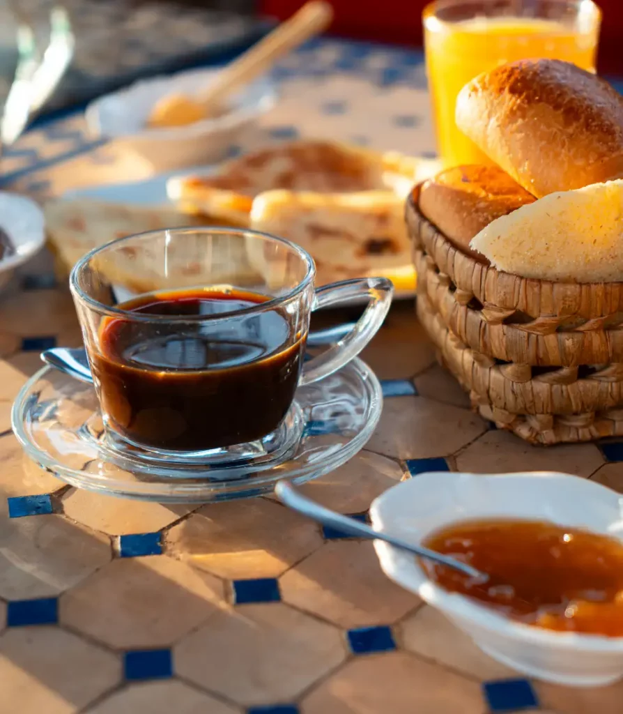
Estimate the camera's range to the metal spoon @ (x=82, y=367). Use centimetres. About 57.6 cm from the camera.
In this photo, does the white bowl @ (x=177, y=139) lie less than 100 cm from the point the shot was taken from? Yep.
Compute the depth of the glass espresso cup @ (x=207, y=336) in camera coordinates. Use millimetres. Roughly 515 mm.
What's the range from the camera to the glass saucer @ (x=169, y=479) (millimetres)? 518 mm or so.
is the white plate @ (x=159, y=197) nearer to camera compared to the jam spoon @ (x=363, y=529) Nope.
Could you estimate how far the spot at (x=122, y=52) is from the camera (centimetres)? 115.7 cm from the camera.
